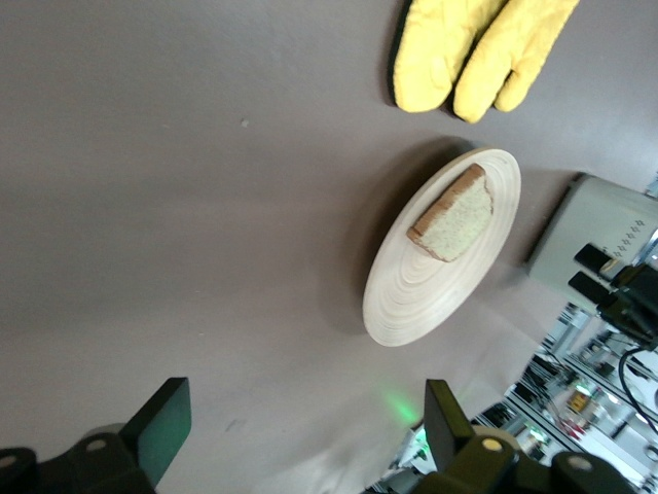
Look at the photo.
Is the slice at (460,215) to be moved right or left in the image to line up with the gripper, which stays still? left
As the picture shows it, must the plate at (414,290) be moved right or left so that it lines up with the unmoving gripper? left
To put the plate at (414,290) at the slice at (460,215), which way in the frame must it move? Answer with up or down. up
